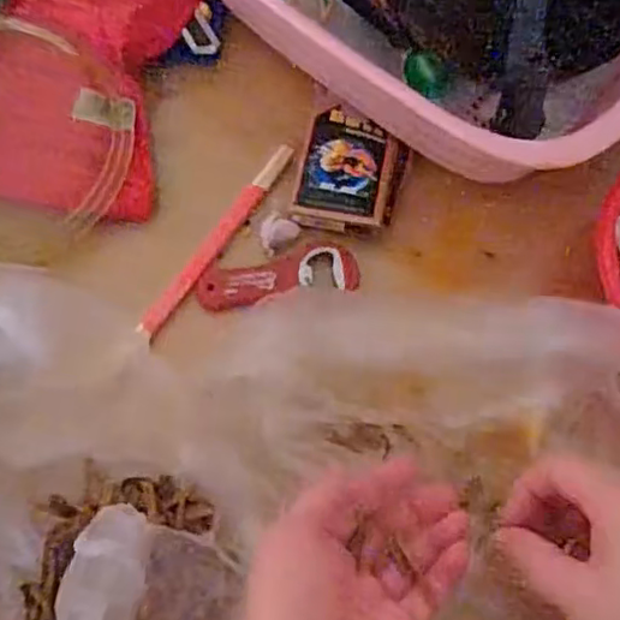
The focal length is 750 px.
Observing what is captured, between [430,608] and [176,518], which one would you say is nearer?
[430,608]

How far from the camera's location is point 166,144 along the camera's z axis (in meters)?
0.501

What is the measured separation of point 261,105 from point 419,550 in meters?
0.320

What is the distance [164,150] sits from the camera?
501mm

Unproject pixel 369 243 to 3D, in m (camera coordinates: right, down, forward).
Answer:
(0.038, -0.042, 0.472)

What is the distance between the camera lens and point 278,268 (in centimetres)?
46.8

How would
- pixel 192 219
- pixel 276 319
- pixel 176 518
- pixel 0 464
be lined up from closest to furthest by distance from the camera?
pixel 0 464, pixel 176 518, pixel 276 319, pixel 192 219

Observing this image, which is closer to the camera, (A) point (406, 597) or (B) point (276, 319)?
(A) point (406, 597)

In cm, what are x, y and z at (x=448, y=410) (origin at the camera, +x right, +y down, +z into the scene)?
(7.8, 5.6, 42.2)

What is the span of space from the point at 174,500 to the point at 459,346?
0.598ft

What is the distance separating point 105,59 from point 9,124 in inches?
2.81

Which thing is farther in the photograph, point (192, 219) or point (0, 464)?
point (192, 219)

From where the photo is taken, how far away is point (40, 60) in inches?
18.18

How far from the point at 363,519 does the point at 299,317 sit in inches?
5.18

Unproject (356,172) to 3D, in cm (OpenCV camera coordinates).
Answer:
(2.9, -8.7, 47.4)

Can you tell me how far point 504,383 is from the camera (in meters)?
0.418

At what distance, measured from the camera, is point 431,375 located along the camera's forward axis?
0.435 metres

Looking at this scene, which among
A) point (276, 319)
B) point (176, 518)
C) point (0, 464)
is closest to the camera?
point (0, 464)

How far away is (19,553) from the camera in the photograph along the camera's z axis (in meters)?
0.393

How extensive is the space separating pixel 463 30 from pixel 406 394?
0.762ft

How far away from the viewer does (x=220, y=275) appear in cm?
46.4

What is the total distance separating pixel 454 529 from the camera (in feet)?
1.228

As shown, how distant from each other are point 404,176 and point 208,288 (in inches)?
5.62
